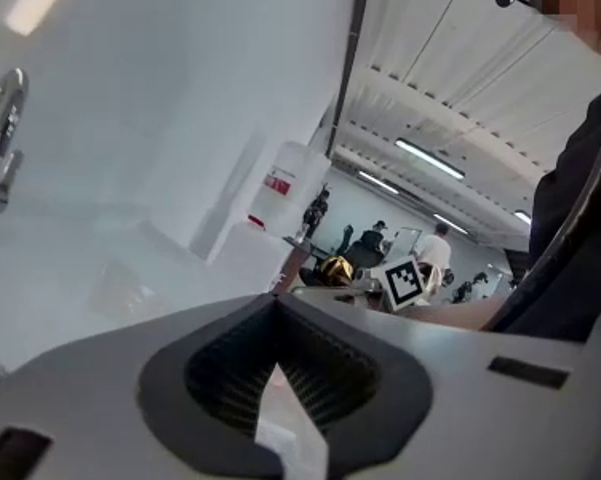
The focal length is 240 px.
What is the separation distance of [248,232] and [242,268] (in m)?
0.166

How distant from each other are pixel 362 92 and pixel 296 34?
265.4 centimetres

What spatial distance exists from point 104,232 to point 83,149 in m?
0.241

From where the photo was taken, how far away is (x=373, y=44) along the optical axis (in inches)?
77.83

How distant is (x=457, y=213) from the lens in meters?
6.050

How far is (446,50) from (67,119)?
8.852 feet

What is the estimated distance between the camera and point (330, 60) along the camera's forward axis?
5.613 feet

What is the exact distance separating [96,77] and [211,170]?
2.193ft

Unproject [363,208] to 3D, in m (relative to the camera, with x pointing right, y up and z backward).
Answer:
(1.659, 0.778, -6.269)

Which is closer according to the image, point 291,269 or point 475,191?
point 291,269

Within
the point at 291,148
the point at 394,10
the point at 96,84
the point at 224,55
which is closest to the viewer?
the point at 96,84

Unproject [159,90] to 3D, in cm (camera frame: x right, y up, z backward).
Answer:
(-33.7, 34.2, -43.9)

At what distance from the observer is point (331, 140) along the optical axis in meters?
5.283

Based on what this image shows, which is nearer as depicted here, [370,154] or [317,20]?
[317,20]

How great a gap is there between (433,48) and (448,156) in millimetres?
2395

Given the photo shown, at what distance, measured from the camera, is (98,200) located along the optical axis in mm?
469

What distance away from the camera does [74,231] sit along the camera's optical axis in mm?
432

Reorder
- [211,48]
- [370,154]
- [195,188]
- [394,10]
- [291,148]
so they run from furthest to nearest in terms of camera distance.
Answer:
1. [370,154]
2. [394,10]
3. [291,148]
4. [195,188]
5. [211,48]

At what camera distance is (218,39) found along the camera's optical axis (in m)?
0.497

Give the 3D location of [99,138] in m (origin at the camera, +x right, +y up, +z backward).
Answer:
(-0.419, 0.191, -0.373)

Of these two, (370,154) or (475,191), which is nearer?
(475,191)

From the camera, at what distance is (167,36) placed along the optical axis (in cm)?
35.2

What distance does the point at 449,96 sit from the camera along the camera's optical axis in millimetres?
2257
